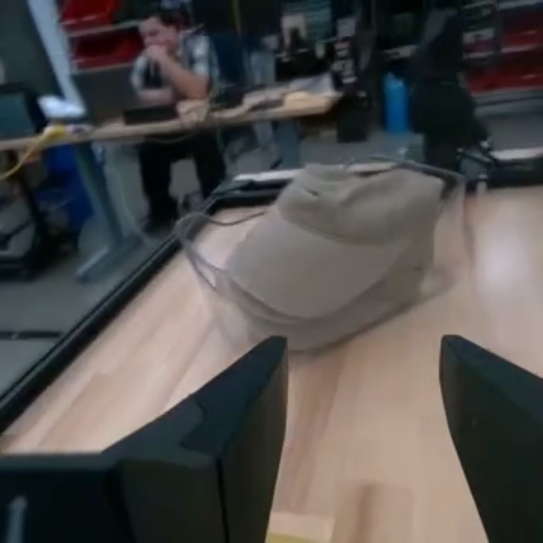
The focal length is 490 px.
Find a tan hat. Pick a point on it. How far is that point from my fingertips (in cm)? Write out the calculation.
Where the fingertips would meet: at (367, 362), depth ≈ 11.0 cm
Tan hat: at (341, 242), depth ≈ 42.6 cm
Forward = object depth - fingertip depth = 42.6 - 11.0 = 31.6 cm
Right of the fingertips ≈ 0.7 cm
Down from the fingertips ≈ -4.9 cm
Total distance = √(forward² + right² + down²) = √(31.6² + 0.7² + (-4.9)²) = 32.0 cm
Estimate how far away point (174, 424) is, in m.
0.07
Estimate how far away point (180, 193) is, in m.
3.19
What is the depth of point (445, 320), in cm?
45.1
